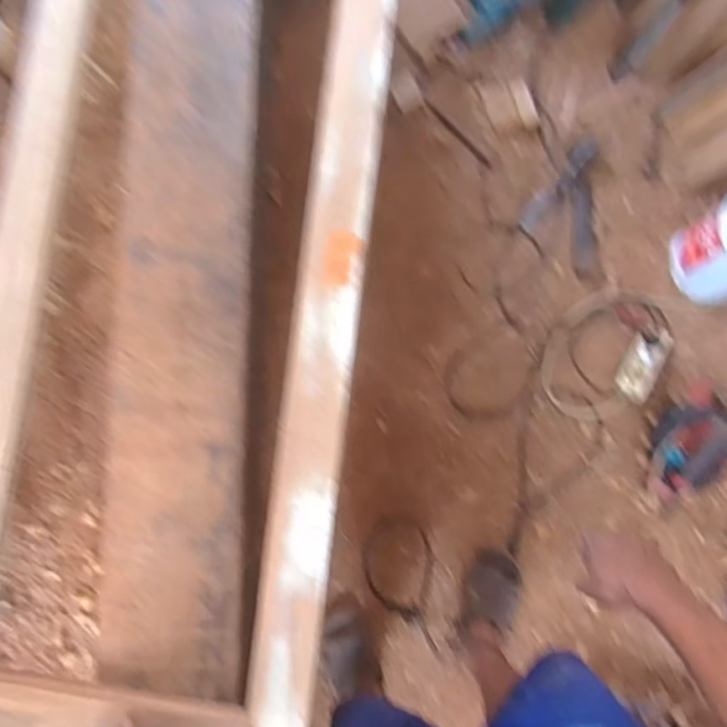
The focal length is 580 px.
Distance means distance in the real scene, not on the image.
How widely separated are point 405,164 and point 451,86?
216 mm

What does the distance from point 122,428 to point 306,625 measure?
32.7 cm

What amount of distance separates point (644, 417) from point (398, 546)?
1.938 feet

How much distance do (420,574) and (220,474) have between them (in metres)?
0.728

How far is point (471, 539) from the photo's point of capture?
48.82 inches

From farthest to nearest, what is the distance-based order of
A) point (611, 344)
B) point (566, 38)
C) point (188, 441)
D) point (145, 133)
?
point (566, 38) → point (611, 344) → point (145, 133) → point (188, 441)

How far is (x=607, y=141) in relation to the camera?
4.426 feet

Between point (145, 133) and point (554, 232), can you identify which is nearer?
point (145, 133)

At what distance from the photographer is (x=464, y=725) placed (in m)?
1.143

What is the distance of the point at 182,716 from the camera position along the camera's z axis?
0.595m

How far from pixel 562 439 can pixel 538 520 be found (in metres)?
0.184

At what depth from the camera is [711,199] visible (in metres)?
1.293

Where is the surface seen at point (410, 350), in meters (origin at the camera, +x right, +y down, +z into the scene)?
(0.102, -0.018, 1.315)

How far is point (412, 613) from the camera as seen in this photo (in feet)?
3.987

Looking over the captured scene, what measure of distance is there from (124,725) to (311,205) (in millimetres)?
625

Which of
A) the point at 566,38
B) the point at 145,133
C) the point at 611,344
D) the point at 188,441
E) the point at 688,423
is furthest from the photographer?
the point at 566,38

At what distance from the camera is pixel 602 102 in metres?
1.380

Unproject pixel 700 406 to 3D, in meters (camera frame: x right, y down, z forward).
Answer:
(0.650, 0.094, 1.138)

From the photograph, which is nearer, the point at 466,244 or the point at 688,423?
the point at 688,423

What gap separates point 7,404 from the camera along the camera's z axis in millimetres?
681

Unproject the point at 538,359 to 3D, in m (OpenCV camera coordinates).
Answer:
(0.382, 0.003, 1.291)

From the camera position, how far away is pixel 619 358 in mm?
1260

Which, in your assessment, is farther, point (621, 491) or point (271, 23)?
point (271, 23)
